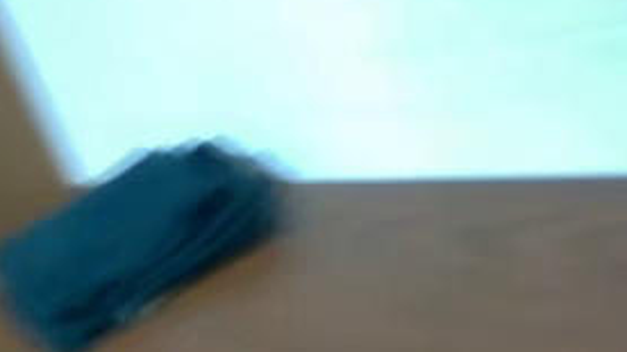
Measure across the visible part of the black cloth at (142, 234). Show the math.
Actual size ≈ 30.6 cm
Opposite edges: (14, 315), (255, 164)
Apparent size = √((255 - 14)² + (315 - 164)²) = 284 px
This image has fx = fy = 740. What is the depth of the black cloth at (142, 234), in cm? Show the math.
Depth = focal length × actual size / apparent size = 740 × 30.6 / 284 = 79.7 cm
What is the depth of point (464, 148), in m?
0.712
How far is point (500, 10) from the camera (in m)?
0.618
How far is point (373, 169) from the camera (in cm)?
79.5
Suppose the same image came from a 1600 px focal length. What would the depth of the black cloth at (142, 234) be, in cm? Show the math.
Depth = focal length × actual size / apparent size = 1600 × 30.6 / 284 = 172.4 cm
